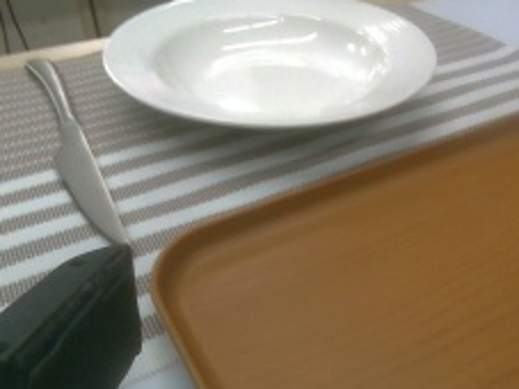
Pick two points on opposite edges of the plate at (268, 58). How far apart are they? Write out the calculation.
True size ≈ 20.5 cm
Opposite edges: (104, 59), (435, 59)
Size in the image = 435 − 104 = 331 px
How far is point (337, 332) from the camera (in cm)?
19.3
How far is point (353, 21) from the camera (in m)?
0.37
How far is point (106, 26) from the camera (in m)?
1.33
